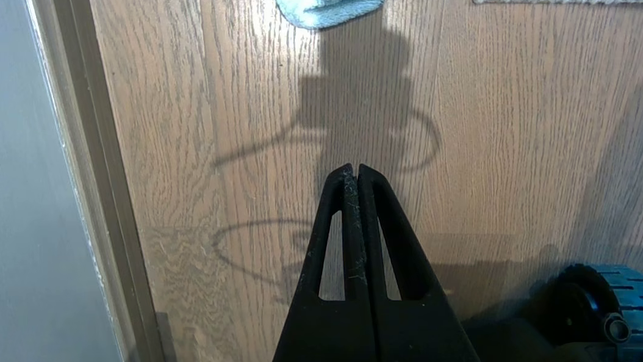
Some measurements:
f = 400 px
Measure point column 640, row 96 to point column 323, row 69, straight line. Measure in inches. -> 14.1 in
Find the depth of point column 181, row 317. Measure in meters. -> 0.579 m
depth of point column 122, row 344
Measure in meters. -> 0.507 m
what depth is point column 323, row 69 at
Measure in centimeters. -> 44.7 cm
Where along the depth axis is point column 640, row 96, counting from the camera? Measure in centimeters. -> 44.7 cm
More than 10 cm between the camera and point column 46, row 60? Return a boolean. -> true
